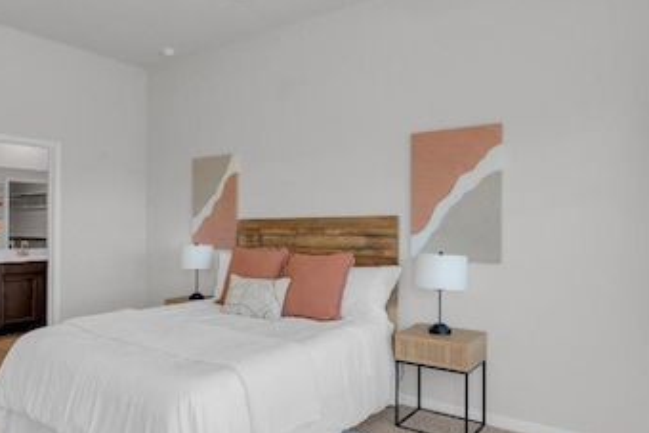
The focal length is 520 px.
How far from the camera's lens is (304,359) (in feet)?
9.06

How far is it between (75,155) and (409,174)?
3.31 meters

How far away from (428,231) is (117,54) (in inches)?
144

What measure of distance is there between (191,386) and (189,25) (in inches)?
135

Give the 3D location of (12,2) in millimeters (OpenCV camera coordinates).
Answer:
(-2492, -1703, 3858)

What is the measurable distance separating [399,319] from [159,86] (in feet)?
12.0

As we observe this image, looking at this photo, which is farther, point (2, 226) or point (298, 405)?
point (2, 226)

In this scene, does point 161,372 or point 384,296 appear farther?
point 384,296

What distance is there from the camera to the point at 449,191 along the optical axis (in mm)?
3738

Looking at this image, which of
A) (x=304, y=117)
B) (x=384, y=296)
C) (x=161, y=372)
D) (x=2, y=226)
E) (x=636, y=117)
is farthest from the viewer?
(x=2, y=226)

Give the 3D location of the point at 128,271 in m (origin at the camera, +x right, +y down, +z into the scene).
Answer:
(-2.18, 0.61, 5.51)

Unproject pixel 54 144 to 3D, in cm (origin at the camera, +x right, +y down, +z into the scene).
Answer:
(-264, -71, 476)

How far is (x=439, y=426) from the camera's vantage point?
356 cm

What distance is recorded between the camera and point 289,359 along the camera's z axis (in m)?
2.66

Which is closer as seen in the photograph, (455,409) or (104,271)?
(455,409)

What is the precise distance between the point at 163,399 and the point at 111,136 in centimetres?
400

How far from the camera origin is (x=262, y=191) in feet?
15.6

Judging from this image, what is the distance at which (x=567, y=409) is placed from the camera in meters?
3.36

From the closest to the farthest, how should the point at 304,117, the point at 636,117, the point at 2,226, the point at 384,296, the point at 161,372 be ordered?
the point at 161,372 → the point at 636,117 → the point at 384,296 → the point at 304,117 → the point at 2,226

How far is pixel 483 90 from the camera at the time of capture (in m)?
3.67

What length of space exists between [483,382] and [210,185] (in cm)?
304

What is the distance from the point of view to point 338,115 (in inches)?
169

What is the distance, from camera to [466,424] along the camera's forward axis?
327cm
